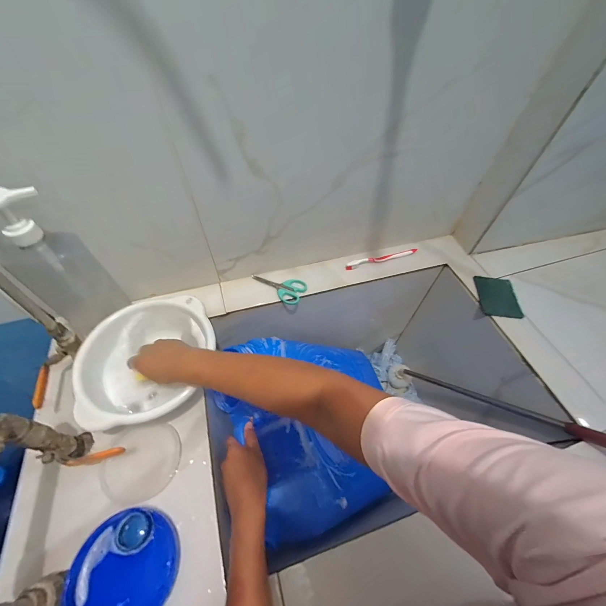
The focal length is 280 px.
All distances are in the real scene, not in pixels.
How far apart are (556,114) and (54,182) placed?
2.489ft

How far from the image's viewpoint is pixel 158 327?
0.535m

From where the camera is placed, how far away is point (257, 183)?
0.467 metres

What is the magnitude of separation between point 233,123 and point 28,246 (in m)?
0.328

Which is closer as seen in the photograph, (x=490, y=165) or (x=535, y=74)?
(x=535, y=74)

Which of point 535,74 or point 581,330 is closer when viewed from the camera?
point 535,74

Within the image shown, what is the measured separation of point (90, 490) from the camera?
0.403 metres

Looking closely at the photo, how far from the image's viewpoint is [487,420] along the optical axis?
0.674 meters

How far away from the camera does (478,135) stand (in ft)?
1.845

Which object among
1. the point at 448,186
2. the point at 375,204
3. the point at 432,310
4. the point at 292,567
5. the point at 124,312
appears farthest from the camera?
the point at 432,310

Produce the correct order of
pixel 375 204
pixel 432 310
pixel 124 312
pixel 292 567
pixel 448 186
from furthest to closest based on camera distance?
pixel 432 310
pixel 448 186
pixel 375 204
pixel 124 312
pixel 292 567

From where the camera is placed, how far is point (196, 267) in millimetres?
584

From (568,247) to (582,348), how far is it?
402 millimetres

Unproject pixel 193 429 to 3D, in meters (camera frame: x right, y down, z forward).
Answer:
(-0.177, 0.204, 0.455)

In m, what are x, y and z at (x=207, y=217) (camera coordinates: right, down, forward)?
(-0.168, -0.150, 0.494)

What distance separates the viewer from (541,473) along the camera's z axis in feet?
0.562

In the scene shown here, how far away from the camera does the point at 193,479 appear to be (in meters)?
0.414

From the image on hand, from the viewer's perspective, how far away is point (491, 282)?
65.3 centimetres

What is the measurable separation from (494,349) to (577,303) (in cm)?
25.5

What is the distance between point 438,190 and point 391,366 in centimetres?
56.5

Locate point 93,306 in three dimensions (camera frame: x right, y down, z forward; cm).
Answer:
(-38.7, 0.6, 52.1)

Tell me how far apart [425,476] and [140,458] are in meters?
0.417

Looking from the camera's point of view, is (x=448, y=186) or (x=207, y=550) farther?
(x=448, y=186)
